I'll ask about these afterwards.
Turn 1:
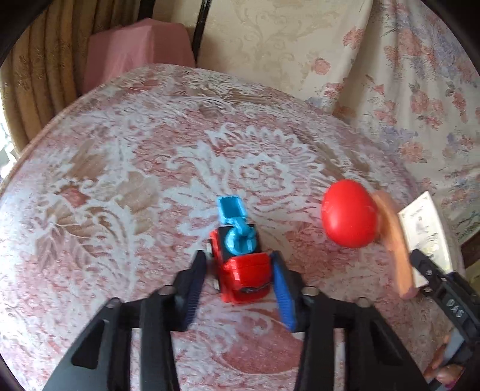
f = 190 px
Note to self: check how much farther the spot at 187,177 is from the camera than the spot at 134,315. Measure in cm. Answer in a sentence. The range offset of the spot at 187,177 beyond the spot at 134,315 is 9.9 cm.
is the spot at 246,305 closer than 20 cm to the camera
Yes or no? Yes
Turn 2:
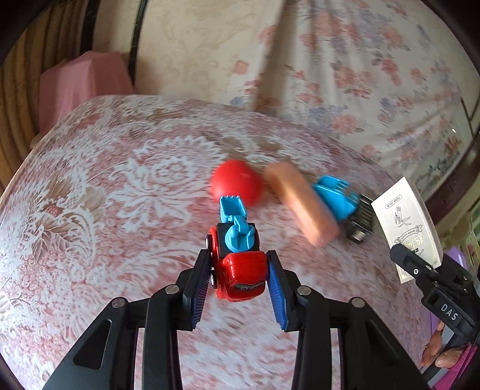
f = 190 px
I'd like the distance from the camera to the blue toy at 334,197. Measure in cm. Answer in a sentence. The depth of the blue toy at 334,197 is 25.9 cm.
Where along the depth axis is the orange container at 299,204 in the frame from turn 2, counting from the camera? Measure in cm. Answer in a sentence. Seen from the camera, the orange container at 299,204 in the frame from turn 2 lies at a depth of 24.0 cm.
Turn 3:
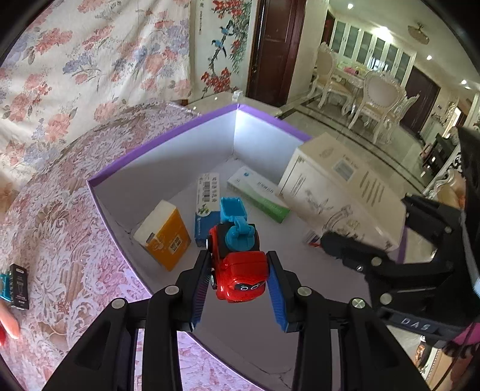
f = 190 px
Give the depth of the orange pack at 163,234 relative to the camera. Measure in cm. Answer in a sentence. In this image, the depth of the orange pack at 163,234 is roughly 16.8 cm.
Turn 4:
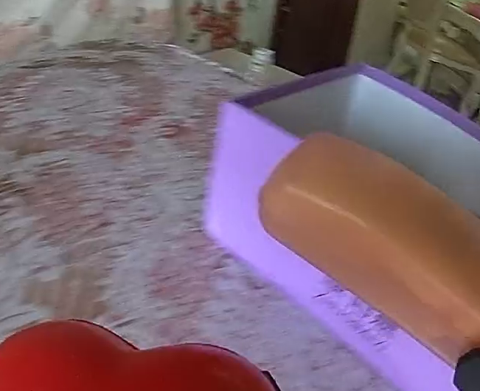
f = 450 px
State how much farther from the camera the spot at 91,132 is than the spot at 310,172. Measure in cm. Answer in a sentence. The range offset of the spot at 91,132 beyond the spot at 310,172 is 32.3 cm.
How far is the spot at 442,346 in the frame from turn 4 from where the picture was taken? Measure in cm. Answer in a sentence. The depth of the spot at 442,346 in the frame from turn 4 is 13.0 cm.
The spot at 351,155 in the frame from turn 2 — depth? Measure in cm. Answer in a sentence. The camera is separated from the spot at 351,155 in the frame from turn 2 by 49.7 cm.
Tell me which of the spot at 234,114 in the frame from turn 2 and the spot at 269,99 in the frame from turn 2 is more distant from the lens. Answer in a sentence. Given the spot at 234,114 in the frame from turn 2 and the spot at 269,99 in the frame from turn 2, the farther one from the lens is the spot at 269,99 in the frame from turn 2.
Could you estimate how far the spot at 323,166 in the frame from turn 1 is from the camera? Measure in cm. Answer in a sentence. The picture puts the spot at 323,166 in the frame from turn 1 at a depth of 22.6 cm.
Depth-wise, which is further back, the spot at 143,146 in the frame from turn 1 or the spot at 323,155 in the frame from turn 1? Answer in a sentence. When the spot at 143,146 in the frame from turn 1 and the spot at 323,155 in the frame from turn 1 are compared by camera distance, the farther is the spot at 323,155 in the frame from turn 1.
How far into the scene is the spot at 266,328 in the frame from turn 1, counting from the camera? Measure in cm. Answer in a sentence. The spot at 266,328 in the frame from turn 1 sits 10.9 cm from the camera.
